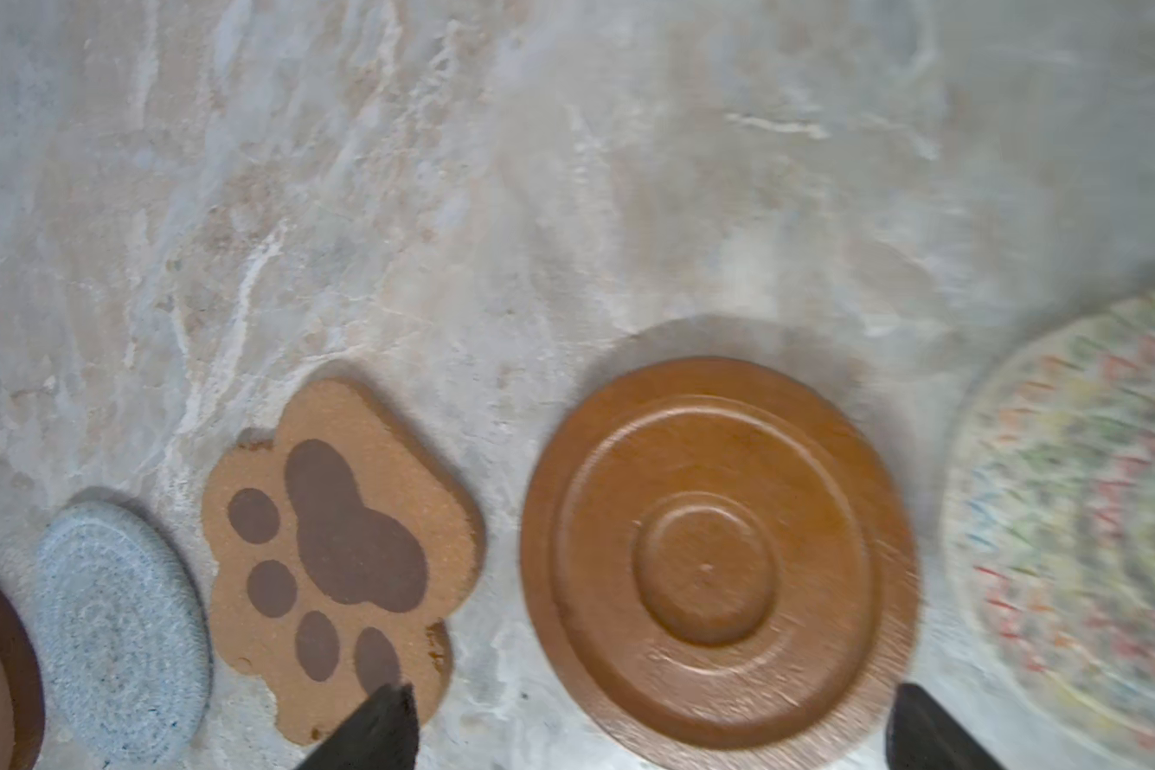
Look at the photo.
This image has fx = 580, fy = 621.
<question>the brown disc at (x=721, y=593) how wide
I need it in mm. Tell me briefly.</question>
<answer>Looks like 108 mm.</answer>
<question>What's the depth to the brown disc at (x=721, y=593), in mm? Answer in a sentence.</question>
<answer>It's roughly 162 mm from the lens.</answer>
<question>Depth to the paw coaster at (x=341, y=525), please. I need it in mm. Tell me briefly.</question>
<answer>203 mm from the camera.</answer>
